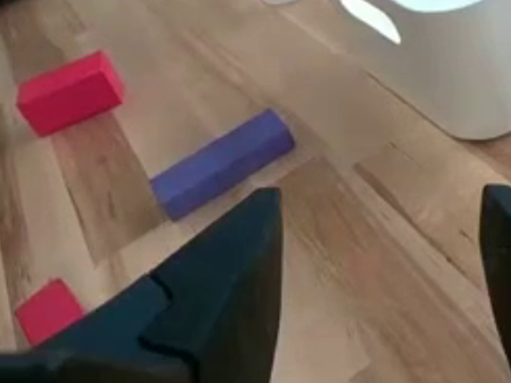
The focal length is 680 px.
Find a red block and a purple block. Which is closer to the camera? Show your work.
Red block: pixel (74, 92), depth ≈ 44.0 cm
Purple block: pixel (217, 167), depth ≈ 34.8 cm
Compare the depths: 34.8 < 44.0
Answer: purple block
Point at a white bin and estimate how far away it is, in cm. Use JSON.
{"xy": [501, 1], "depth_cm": 27.2}
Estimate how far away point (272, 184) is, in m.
0.344
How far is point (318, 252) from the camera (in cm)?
30.0
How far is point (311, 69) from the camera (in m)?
0.416
